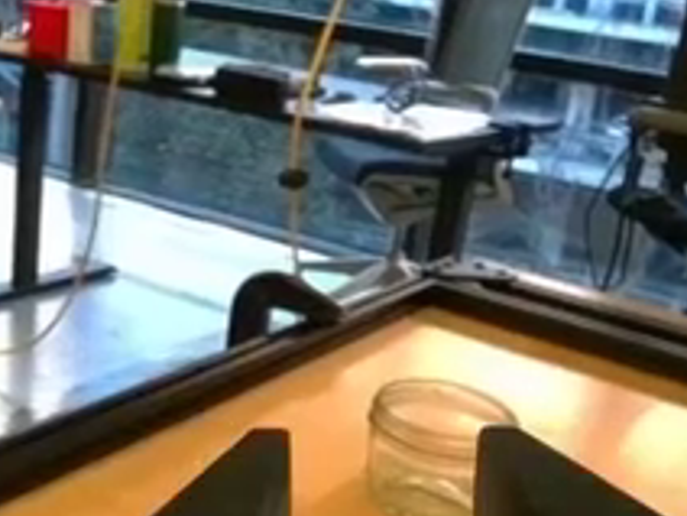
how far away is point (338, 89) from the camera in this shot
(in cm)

253.0

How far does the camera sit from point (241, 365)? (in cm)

64.2

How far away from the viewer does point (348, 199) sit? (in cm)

349.6

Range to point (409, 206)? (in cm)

244.8

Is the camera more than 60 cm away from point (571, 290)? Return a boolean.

True

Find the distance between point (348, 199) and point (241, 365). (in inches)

112.8

